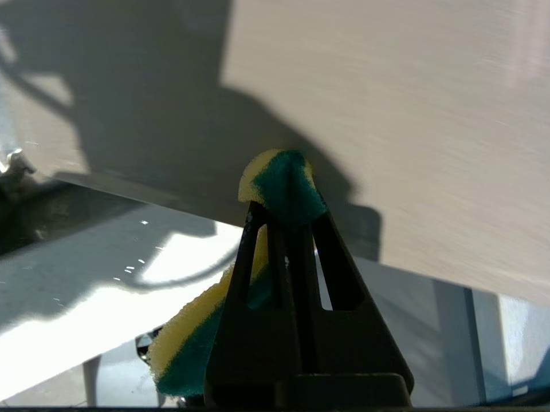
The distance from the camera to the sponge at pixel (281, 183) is 4.8 in.
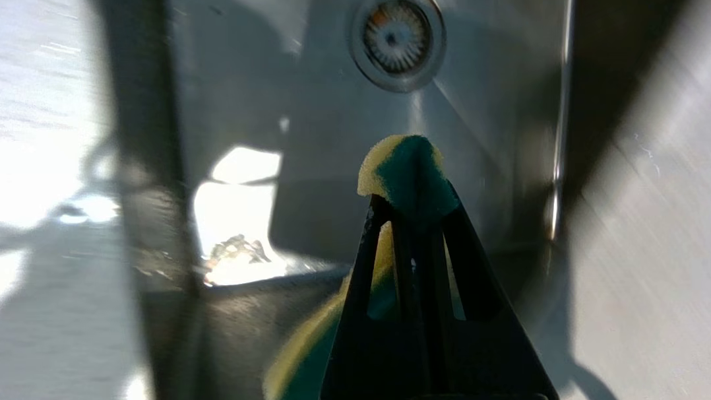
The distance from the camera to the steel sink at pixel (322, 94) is 18.5 in.
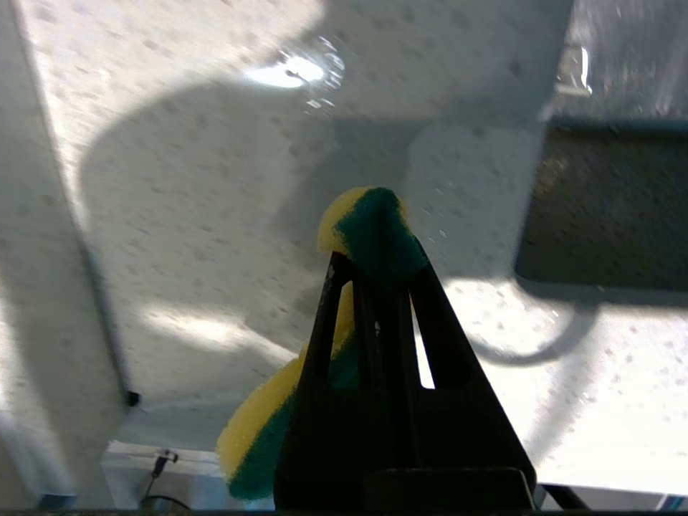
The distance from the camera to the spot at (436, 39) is 5.1 in.
